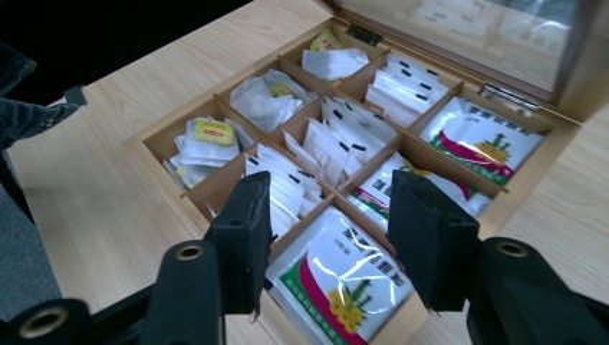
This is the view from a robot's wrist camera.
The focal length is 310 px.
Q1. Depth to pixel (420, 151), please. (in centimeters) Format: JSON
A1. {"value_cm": 21.1}

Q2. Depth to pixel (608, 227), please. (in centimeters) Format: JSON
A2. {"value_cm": 23.6}

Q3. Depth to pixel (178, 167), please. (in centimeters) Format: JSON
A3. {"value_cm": 24.5}

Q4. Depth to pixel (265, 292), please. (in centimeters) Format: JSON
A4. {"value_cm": 16.2}

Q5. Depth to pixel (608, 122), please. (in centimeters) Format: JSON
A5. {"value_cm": 29.4}

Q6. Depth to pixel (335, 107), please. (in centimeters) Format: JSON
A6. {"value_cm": 23.3}

